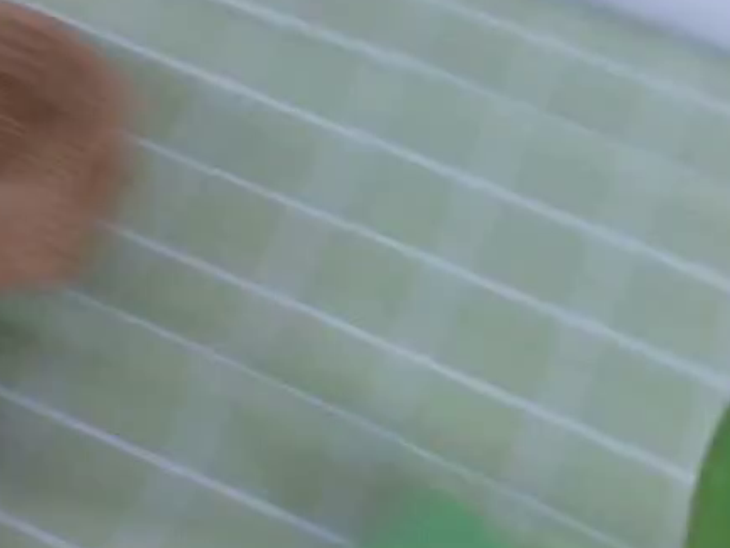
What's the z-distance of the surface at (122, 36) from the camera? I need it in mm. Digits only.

610

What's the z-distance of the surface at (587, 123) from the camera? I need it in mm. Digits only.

590

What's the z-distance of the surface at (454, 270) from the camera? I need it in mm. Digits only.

540

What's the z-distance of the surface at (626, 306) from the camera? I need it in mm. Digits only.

533

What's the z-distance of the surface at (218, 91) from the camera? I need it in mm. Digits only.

592

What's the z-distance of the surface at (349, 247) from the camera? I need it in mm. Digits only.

545

